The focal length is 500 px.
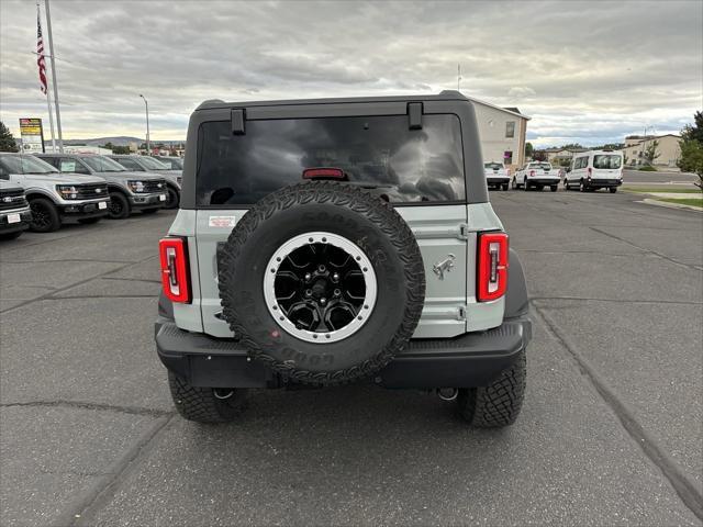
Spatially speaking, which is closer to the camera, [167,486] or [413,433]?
[167,486]

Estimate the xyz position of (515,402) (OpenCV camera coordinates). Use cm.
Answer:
(96, 81, 290)

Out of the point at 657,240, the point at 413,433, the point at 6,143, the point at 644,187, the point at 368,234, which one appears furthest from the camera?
the point at 6,143

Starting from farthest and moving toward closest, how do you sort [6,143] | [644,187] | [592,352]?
[6,143] → [644,187] → [592,352]

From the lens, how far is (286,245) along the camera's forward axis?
2.22 metres

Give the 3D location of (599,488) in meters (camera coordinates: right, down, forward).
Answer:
(1.27, 1.15, 2.55)

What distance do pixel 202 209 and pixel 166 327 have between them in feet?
2.34

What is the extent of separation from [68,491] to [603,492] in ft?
8.98

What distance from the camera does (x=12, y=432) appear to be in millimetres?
3143

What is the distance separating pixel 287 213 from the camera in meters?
2.19

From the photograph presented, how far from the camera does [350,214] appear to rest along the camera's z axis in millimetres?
2166

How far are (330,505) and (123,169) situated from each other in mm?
16165

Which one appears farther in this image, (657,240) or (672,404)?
(657,240)

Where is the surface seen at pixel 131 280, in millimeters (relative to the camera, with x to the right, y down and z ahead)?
(-3154, 244, 7117)

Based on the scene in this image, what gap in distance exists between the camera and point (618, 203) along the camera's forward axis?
19.9m

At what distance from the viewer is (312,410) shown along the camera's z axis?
133 inches

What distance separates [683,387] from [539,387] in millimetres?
1052

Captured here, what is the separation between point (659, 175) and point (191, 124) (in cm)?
7271

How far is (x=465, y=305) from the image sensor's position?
2.57 meters

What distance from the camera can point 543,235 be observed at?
11.1 m

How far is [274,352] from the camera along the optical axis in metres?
2.26

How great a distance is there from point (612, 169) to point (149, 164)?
2314cm
